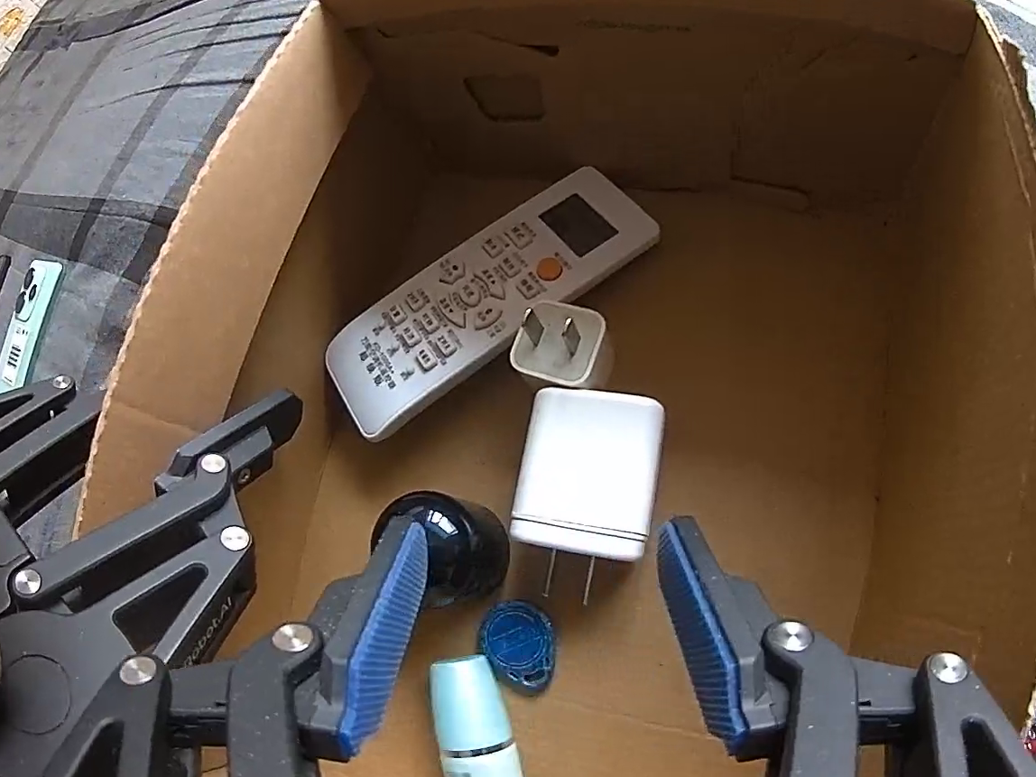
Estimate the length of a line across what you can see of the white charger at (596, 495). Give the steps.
True span ≈ 4.2 cm
Endpoints: (517, 482), (652, 505)
Span in the image = √((652 - 517)² + (505 - 482)²) = 137 px
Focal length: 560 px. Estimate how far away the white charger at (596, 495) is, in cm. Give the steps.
Distance = focal length · true span / span in the image = 560 · 4.2 / 137 = 17.2 cm
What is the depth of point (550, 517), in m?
0.163
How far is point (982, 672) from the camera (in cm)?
7.4
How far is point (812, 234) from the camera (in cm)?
19.3
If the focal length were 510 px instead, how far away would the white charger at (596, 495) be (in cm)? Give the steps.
Distance = focal length · true span / span in the image = 510 · 4.2 / 137 = 15.6 cm
